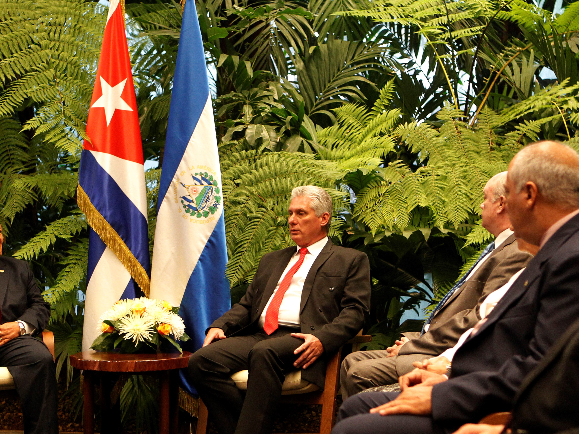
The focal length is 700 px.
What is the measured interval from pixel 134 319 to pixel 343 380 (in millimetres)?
1142

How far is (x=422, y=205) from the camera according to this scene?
384 cm

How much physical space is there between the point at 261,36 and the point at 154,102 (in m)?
1.00

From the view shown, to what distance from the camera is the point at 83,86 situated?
444 centimetres

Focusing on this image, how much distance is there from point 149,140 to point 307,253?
72.4 inches

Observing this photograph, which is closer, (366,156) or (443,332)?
(443,332)

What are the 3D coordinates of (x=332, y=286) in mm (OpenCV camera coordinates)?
(217, 353, 3545)

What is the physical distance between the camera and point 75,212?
4.57m

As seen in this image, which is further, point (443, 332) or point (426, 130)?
point (426, 130)

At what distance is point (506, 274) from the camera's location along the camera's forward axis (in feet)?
8.56

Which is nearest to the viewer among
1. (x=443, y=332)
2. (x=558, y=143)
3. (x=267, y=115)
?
(x=558, y=143)

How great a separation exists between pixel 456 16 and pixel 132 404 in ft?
10.6

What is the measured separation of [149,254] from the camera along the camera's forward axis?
4381mm

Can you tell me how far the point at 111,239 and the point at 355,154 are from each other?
1539 mm

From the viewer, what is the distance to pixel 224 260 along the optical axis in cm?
398

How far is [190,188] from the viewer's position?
403 cm

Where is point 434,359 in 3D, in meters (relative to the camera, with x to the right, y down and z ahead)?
(0.53, 0.52, 2.54)

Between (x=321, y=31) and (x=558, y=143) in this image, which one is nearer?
(x=558, y=143)

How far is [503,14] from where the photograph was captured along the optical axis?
4.61 meters

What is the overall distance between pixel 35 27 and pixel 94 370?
238 centimetres

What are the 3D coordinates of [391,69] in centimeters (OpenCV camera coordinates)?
(78, -112, 532)

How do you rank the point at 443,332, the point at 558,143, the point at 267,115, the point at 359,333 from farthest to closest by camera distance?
1. the point at 267,115
2. the point at 359,333
3. the point at 443,332
4. the point at 558,143

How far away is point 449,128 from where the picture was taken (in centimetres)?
434
